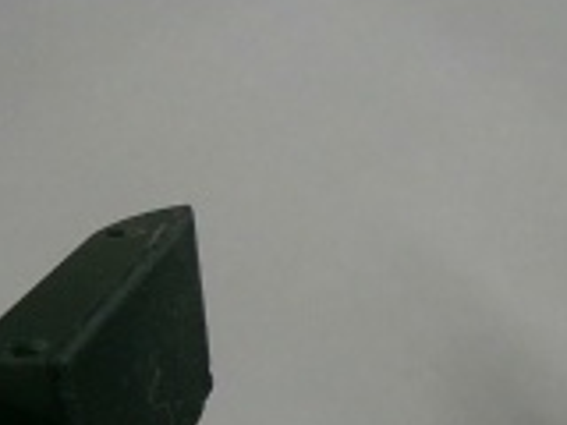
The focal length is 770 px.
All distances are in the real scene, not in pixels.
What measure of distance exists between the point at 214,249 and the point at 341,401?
0.06 m

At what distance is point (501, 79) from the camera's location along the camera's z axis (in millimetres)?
206

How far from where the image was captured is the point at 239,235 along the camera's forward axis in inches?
7.78

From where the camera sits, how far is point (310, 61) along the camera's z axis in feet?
0.75

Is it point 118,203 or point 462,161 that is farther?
point 118,203

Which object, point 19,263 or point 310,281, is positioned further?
point 19,263

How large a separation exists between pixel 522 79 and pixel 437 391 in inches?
3.66

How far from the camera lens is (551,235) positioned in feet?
0.56

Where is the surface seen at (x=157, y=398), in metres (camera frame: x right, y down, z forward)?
(-0.014, 0.022, 0.092)

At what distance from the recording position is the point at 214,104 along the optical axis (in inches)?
8.99

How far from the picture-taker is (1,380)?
2.90 inches

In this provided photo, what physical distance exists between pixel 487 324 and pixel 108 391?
103mm

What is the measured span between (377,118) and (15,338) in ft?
0.48

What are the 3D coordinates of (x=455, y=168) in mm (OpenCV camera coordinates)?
(43, -11, 191)

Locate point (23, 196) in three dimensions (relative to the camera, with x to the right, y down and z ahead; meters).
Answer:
(-0.069, -0.004, 0.227)

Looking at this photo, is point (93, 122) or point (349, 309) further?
point (93, 122)

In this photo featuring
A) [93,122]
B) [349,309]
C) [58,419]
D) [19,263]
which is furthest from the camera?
[93,122]

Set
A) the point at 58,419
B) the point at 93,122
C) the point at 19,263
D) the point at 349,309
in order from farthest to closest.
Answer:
1. the point at 93,122
2. the point at 19,263
3. the point at 349,309
4. the point at 58,419

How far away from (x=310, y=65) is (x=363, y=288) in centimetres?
7.9

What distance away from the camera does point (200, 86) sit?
23.5cm

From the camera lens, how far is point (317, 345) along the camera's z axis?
0.17 meters

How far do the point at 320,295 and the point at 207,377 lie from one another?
0.07m

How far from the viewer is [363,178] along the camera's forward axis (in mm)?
198
